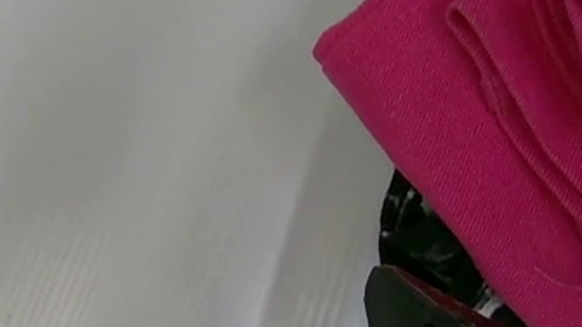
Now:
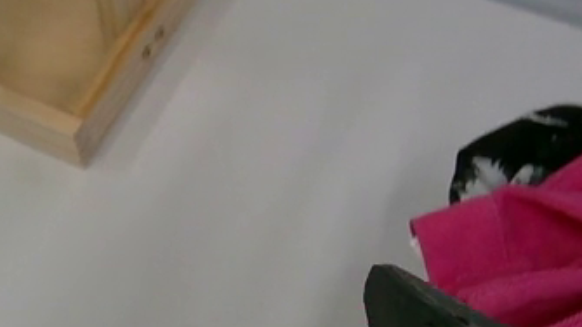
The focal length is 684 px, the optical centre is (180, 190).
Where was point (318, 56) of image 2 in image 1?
out of view
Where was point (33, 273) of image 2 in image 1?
out of view
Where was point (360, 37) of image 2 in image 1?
out of view
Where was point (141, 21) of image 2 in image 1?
out of view
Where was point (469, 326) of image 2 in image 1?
on the gripper
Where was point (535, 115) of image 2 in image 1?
out of view
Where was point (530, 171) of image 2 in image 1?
out of view
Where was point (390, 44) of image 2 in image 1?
out of view
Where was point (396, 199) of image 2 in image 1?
out of view
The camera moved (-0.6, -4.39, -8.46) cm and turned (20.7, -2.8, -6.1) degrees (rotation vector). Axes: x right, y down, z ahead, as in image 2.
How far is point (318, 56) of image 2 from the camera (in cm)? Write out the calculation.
Match in image 1: out of view, so can't triangulate
Depth ≈ 60.1 cm
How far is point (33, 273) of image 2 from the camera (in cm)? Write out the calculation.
Match in image 1: out of view, so can't triangulate
Depth ≈ 50.7 cm
